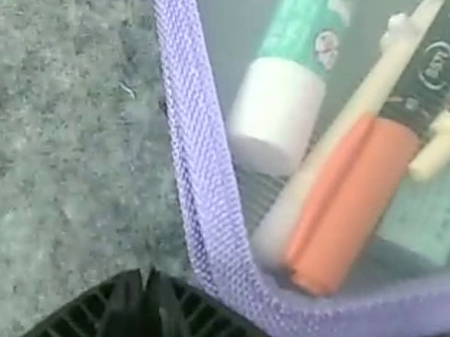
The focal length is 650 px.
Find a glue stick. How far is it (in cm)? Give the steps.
Position in the image: (283, 91)
Endpoints: (276, 8), (344, 32)
Size in pixels = √((344 - 276)² + (32 - 8)²) = 72 px
Physical size ≈ 1.8 cm
Depth = focal length · physical size / size in pixels = 650 · 1.8 / 72 = 16.2 cm
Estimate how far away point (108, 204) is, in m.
0.15
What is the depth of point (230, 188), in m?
0.14
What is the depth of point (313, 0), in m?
0.16
